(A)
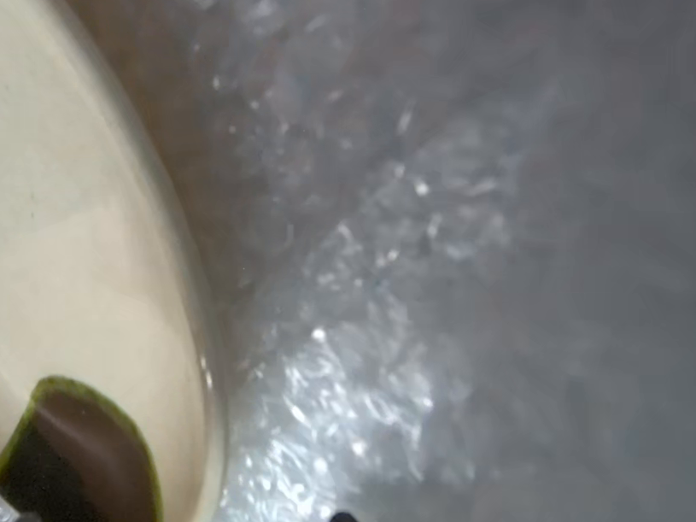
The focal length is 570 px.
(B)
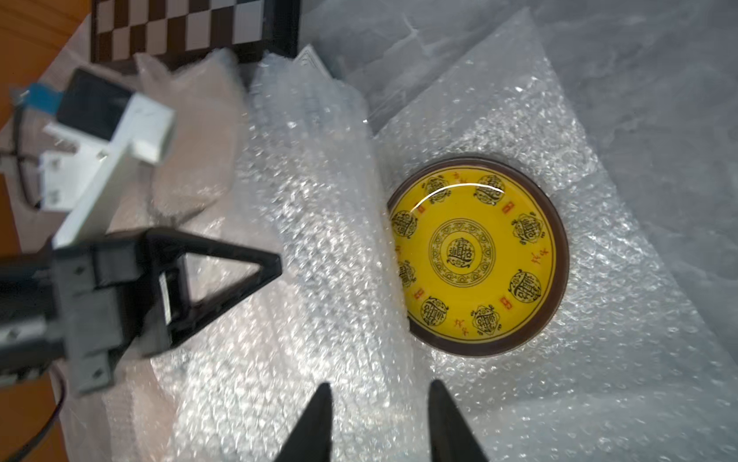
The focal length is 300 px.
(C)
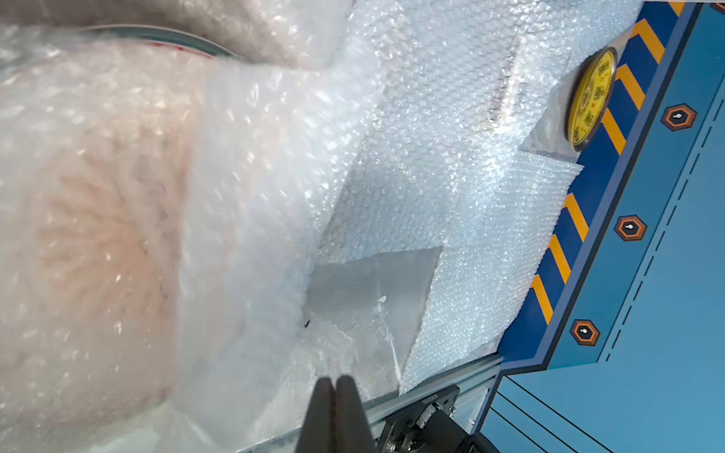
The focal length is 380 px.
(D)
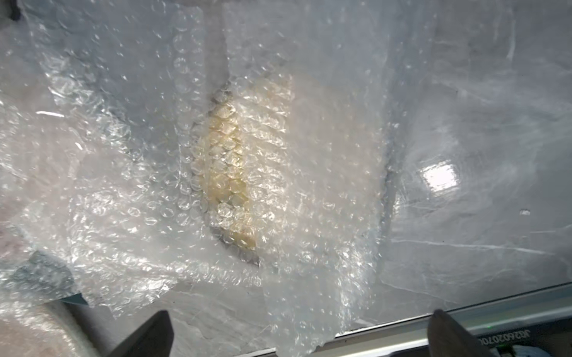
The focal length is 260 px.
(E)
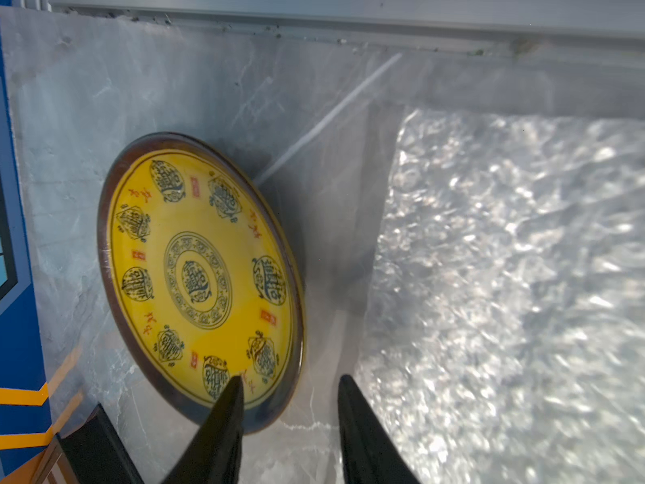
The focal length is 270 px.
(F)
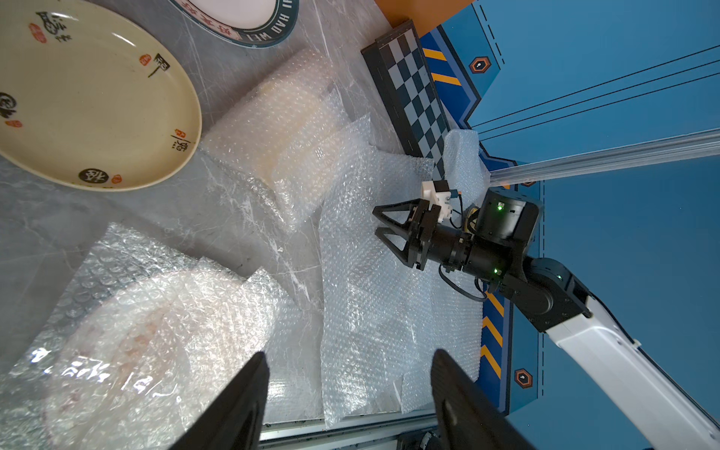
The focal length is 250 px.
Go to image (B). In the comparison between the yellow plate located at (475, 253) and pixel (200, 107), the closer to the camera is the yellow plate located at (475, 253).
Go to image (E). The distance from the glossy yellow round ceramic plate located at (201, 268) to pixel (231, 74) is 92 millimeters.
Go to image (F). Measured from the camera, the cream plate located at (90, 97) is 221 millimeters away.
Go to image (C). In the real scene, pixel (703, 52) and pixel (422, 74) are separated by 666 millimeters, point to point.
